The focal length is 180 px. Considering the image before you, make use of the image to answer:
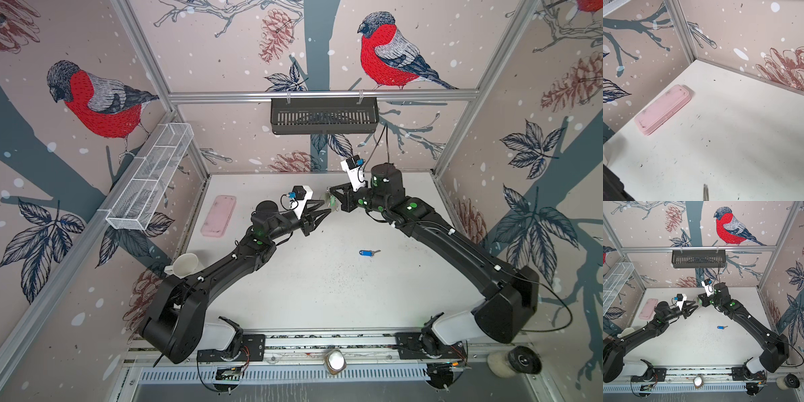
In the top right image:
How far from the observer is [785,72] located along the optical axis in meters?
0.56

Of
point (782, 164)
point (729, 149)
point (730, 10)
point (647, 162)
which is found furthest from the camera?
point (730, 10)

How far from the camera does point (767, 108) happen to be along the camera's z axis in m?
0.52

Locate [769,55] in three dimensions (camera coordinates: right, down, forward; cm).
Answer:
(20.6, -12.9, 56.5)

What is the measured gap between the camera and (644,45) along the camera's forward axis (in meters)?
0.70

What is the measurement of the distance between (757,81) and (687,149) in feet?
1.02

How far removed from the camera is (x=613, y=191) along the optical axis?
12.6 cm

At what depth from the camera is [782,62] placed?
1.792 ft

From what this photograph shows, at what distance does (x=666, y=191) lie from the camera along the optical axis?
443 mm

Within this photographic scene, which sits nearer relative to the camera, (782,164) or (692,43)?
(782,164)

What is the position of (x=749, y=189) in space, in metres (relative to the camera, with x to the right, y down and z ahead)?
(0.104, 0.185, 0.387)

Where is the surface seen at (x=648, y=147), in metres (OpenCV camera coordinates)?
(-0.175, 0.141, 0.555)

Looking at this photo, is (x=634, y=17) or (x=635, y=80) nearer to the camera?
(x=634, y=17)

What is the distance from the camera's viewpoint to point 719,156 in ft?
1.52

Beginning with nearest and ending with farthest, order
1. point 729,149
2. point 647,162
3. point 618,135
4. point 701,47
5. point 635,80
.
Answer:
1. point 729,149
2. point 647,162
3. point 618,135
4. point 635,80
5. point 701,47

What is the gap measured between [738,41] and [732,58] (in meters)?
0.08

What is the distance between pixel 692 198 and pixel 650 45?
1.794 ft

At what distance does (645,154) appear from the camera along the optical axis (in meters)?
0.54

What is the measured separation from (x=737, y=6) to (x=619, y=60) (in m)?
0.43

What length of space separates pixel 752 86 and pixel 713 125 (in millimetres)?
185

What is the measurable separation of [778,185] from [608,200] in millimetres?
358

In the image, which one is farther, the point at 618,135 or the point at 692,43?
the point at 692,43

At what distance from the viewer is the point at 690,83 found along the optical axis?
705 mm
